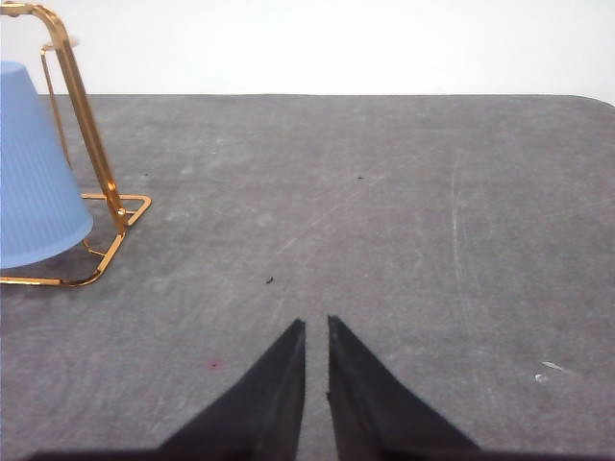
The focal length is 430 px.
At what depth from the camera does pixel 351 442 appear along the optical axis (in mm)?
87

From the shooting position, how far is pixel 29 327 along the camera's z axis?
0.28 meters

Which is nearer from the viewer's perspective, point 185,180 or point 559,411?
point 559,411

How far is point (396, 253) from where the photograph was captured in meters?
0.34

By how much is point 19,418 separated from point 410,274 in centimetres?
25.1

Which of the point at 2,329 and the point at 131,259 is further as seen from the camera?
the point at 131,259

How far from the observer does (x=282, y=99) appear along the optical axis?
66.6 centimetres

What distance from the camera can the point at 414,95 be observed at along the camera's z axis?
0.67 m

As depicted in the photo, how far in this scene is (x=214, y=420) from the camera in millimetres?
74

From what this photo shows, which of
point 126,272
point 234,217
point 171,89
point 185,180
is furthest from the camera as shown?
point 171,89

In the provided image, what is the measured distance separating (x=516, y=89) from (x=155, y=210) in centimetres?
55.9

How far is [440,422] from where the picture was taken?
0.07m

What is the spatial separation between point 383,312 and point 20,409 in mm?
212

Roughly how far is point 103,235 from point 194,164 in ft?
0.47

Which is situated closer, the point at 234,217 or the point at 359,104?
the point at 234,217

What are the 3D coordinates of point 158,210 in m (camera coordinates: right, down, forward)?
(-0.144, -0.017, 0.396)

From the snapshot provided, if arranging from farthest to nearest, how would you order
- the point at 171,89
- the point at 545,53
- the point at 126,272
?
1. the point at 171,89
2. the point at 545,53
3. the point at 126,272

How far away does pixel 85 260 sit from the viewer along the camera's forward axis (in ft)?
1.10

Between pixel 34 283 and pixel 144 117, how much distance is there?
35.2 centimetres

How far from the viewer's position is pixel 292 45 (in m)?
0.65

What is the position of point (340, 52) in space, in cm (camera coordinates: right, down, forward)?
(3.7, -26.4, 64.9)

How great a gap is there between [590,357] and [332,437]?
159 millimetres

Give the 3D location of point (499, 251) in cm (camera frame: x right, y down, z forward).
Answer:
(14.3, 1.7, 34.0)
